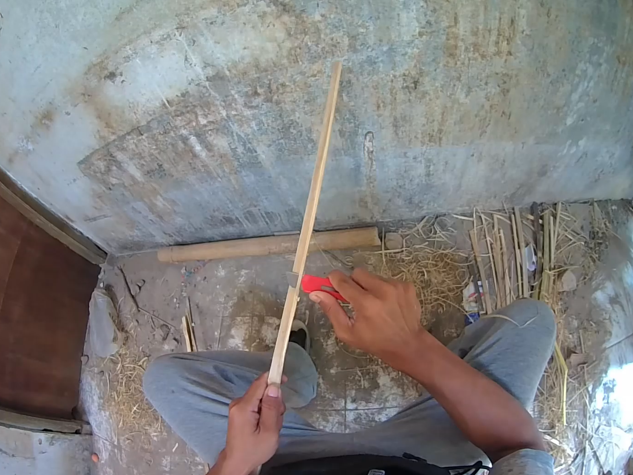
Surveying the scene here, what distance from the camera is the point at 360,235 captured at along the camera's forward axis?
88.6 cm

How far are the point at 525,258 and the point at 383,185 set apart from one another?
55.5cm

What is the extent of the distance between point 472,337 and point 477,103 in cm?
51.1

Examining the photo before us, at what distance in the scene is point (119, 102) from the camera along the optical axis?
486 mm

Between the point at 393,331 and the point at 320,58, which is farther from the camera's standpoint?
the point at 320,58

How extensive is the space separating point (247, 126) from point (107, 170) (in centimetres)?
46.6

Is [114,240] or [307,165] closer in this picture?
[307,165]

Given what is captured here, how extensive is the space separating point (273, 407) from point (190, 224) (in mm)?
812

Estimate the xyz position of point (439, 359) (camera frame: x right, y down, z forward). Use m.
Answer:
(0.144, 0.138, 0.283)

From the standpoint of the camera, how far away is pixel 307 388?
68.2 centimetres

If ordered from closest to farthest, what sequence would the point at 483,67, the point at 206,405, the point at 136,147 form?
the point at 206,405
the point at 483,67
the point at 136,147

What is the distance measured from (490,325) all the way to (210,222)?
87.7cm

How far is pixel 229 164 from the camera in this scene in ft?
2.343

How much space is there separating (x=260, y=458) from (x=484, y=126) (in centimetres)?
80.0

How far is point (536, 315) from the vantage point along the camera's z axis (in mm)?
291

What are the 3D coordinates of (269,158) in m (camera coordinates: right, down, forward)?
(-0.119, -0.205, 0.705)

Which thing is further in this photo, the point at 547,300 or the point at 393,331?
the point at 547,300

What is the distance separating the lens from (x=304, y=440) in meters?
0.359

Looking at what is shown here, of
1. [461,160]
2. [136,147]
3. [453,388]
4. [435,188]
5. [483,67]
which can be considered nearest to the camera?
[453,388]

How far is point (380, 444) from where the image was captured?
0.328 meters

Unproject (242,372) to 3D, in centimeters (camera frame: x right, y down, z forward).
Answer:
(-14.0, 26.0, 49.1)

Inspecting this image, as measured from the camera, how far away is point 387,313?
28.7cm

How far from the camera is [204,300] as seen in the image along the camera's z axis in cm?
94.2
